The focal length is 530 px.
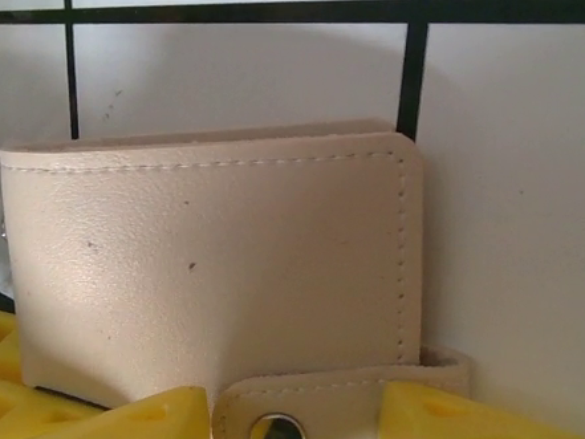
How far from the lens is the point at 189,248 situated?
0.09 m

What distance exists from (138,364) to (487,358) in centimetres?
6.4

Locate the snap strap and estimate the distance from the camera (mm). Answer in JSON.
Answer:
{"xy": [344, 401], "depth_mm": 91}

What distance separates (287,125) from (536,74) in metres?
0.05

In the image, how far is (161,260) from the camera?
9.3 cm

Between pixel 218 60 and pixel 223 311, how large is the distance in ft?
0.18

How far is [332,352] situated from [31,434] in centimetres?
5.6

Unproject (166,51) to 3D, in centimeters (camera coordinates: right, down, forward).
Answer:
(-2.9, -3.9, 12.1)

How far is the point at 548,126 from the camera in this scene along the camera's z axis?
80mm

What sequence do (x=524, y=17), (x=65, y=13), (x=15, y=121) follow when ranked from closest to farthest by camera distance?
1. (x=524, y=17)
2. (x=65, y=13)
3. (x=15, y=121)

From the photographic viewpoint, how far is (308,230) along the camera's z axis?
0.09m

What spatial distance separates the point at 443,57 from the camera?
0.283ft

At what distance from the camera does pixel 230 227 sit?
89 mm

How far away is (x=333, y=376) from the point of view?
0.09 metres

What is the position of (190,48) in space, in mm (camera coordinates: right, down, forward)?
(-23, -38, 117)

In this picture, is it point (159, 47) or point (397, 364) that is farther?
point (159, 47)

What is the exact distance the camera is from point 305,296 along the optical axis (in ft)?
0.29

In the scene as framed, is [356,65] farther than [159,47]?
No
